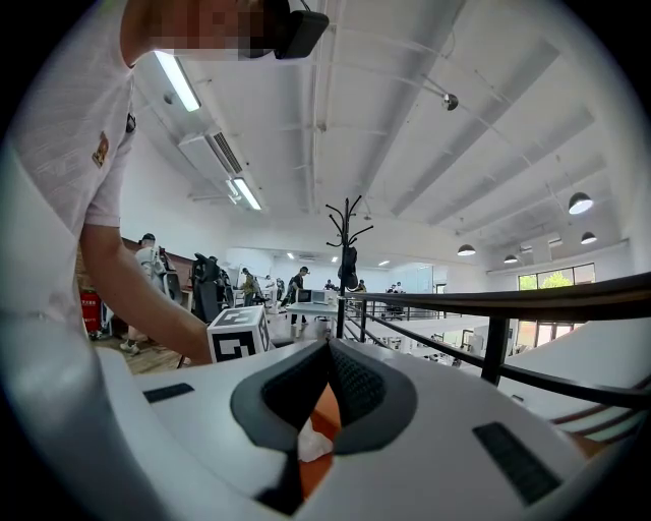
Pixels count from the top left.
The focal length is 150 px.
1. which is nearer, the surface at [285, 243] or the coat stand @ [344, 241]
The closer one is the coat stand @ [344, 241].
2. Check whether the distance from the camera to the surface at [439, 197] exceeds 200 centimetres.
Yes.
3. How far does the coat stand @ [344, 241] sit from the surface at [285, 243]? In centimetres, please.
Straight line: 443.5 centimetres.
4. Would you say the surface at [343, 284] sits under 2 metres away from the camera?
Yes.
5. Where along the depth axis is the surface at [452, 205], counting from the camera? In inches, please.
It's about 171.5 inches away.
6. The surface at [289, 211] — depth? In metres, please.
Maybe 5.363 metres.
